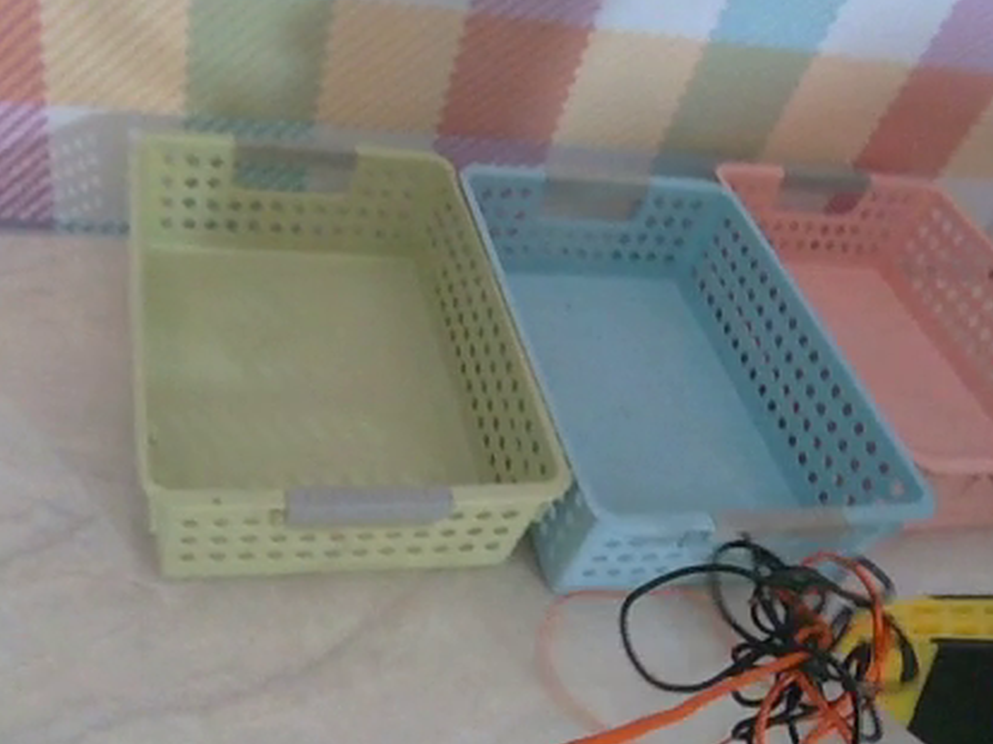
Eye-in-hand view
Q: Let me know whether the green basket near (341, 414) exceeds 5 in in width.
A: yes
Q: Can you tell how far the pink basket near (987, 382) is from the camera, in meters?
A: about 0.70 m
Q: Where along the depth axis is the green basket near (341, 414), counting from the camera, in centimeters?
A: about 57 cm
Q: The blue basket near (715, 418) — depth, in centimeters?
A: about 63 cm
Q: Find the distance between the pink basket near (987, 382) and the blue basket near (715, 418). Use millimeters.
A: about 241 mm
